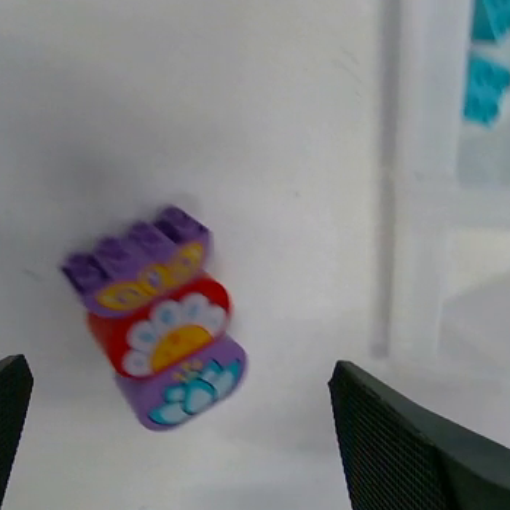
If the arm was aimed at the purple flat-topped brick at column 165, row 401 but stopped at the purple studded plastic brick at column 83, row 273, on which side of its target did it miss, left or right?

Left

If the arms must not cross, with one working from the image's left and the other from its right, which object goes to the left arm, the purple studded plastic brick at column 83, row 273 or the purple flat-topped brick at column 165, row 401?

The purple studded plastic brick

